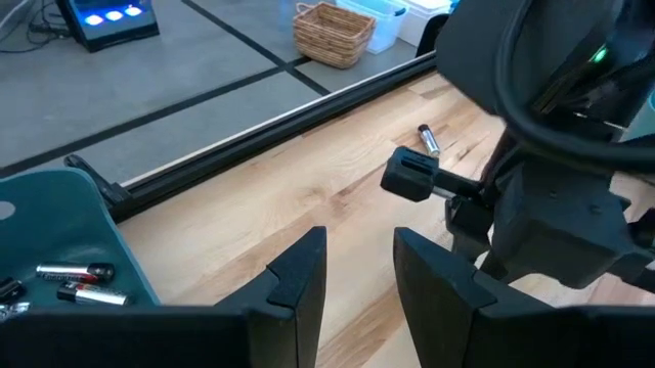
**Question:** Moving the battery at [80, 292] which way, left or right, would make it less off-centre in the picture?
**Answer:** right

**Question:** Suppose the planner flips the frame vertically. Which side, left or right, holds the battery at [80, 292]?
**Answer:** left

